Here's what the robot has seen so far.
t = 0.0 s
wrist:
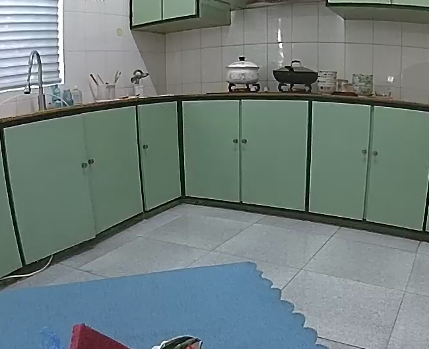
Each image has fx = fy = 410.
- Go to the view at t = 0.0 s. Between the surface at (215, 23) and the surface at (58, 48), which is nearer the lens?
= surface at (58, 48)
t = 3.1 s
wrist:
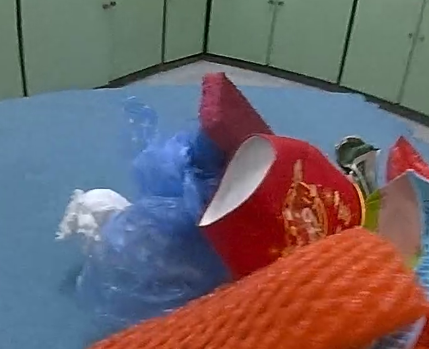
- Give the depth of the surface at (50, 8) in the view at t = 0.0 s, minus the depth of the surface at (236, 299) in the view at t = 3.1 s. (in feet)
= 7.5
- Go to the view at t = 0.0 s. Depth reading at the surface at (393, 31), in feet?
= 8.1
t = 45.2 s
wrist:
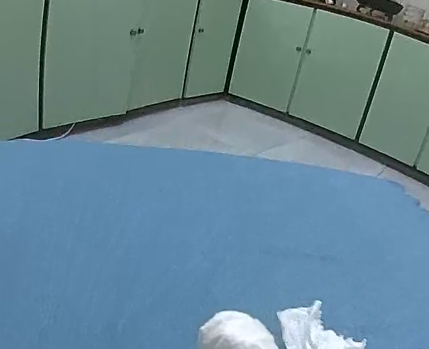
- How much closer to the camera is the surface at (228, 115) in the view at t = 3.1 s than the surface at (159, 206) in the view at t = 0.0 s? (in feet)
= 8.4
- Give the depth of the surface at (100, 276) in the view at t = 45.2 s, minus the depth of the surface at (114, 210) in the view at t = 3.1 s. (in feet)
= 0.2
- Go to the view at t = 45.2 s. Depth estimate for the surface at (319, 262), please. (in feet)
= 1.0
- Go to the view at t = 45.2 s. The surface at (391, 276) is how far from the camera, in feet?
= 1.0
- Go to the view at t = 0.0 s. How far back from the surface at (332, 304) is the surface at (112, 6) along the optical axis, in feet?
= 4.6
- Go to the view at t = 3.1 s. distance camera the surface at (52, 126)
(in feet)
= 1.3
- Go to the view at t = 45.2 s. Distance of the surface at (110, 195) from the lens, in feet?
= 1.2
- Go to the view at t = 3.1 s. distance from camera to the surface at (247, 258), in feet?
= 0.5
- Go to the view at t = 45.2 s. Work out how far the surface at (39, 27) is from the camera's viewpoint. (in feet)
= 4.8
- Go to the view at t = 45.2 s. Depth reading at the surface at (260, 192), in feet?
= 1.3
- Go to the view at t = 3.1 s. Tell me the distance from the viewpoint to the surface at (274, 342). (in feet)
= 0.4
